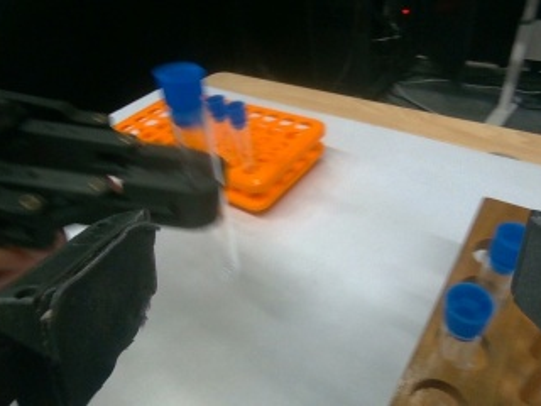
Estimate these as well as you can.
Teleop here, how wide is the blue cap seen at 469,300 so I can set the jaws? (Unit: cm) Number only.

1.6

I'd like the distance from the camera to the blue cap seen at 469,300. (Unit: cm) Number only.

13.3

